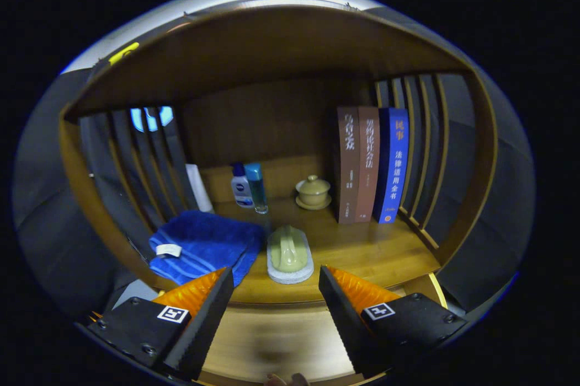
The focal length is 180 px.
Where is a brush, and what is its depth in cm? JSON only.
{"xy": [289, 255], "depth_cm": 25.5}
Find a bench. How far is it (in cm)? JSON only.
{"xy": [371, 252], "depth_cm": 27.5}
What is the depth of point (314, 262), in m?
0.284
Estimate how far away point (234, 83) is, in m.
0.325
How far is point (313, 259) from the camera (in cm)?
29.0
